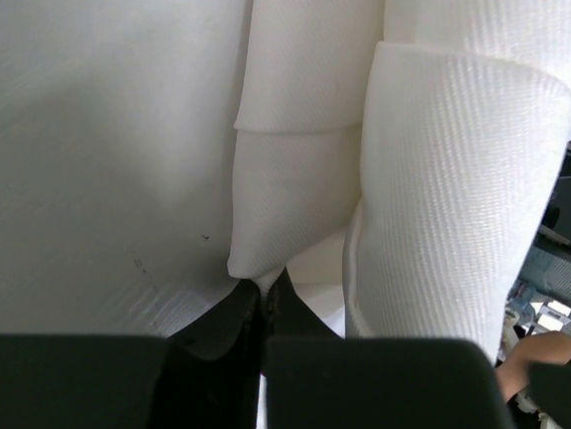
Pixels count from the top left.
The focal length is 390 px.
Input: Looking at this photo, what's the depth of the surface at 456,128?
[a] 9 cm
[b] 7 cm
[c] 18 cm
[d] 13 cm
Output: a
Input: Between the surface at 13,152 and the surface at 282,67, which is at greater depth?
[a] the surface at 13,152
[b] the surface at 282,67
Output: b
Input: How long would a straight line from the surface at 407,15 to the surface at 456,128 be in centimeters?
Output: 3 cm
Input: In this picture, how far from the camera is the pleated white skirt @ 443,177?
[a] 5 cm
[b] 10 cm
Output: b
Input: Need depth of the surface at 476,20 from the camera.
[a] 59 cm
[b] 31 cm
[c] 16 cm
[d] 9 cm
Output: d
